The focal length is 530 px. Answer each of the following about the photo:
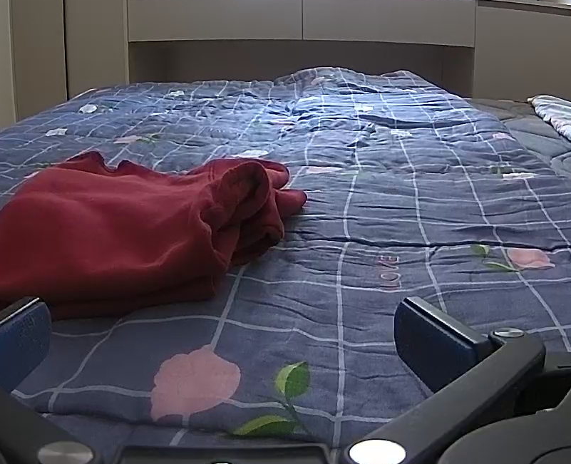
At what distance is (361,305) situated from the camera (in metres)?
0.341

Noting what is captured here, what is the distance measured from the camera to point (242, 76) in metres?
2.142

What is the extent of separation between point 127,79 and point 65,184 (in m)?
1.755

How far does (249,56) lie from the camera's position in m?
2.101

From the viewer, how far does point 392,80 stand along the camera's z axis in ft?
4.616

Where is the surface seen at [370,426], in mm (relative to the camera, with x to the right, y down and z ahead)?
(40, 89, 230)

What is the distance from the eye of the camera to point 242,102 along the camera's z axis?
3.981ft

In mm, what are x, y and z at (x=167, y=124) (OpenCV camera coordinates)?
(-215, -196, 946)

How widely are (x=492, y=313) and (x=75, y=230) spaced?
11.05 inches

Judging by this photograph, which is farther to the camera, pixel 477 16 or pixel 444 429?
pixel 477 16

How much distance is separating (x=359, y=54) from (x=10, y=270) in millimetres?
1918

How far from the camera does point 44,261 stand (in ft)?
1.050

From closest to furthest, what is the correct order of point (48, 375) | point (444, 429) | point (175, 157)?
point (444, 429)
point (48, 375)
point (175, 157)

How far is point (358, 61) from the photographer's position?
2.038 m

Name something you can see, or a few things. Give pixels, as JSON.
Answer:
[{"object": "window bench", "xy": [302, 32]}]

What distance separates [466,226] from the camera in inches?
18.56

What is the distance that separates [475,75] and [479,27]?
192mm
